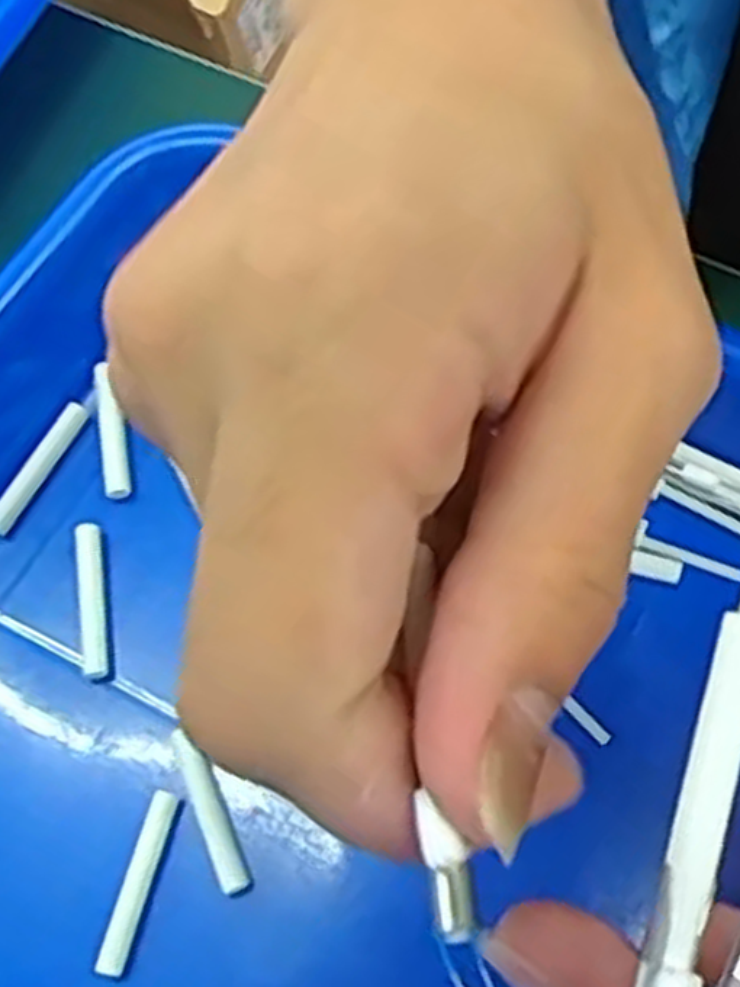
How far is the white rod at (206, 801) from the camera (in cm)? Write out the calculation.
Edge pixels: (180, 727), (239, 894)
Actual size ≈ 3.4 cm
Size in pixels = √((239 - 180)² + (894 - 727)²) = 177 px
Focal length ≈ 1130 px
Depth = focal length × actual size / size in pixels = 1130 × 3.4 / 177 = 21.7 cm
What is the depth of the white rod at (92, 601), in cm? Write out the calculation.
Edge pixels: (88, 522), (96, 681)
Actual size ≈ 3.4 cm
Size in pixels = √((96 - 88)² + (681 - 522)²) = 159 px
Depth = focal length × actual size / size in pixels = 1130 × 3.4 / 159 = 24.2 cm
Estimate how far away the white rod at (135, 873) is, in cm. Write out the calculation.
Edge pixels: (168, 792), (106, 977)
Actual size ≈ 3.7 cm
Size in pixels = √((168 - 106)² + (977 - 792)²) = 195 px
Depth = focal length × actual size / size in pixels = 1130 × 3.7 / 195 = 21.4 cm
